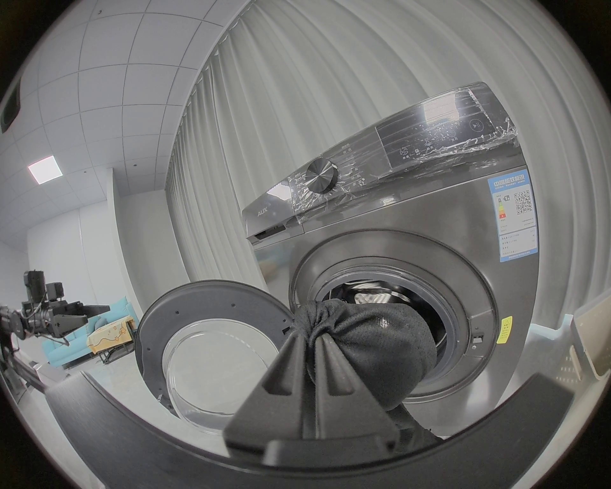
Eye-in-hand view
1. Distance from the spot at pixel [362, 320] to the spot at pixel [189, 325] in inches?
The distance separating the spot at pixel [189, 325] and the spot at pixel [362, 320] is roughly 15.3 inches.
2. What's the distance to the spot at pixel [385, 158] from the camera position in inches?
Along the camera's viewing axis, the spot at pixel [385, 158] is 7.9 inches out.
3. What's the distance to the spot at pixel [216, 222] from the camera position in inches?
Looking through the camera, the spot at pixel [216, 222] is about 59.2 inches away.
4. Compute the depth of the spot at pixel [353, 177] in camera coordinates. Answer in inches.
From the lens, the spot at pixel [353, 177] is about 9.3 inches away.
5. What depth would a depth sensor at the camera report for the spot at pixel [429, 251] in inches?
The spot at pixel [429, 251] appears at a camera distance of 8.1 inches.
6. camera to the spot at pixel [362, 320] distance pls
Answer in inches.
The photo places the spot at pixel [362, 320] at a depth of 3.5 inches.
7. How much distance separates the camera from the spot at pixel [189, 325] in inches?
The photo places the spot at pixel [189, 325] at a depth of 11.9 inches.
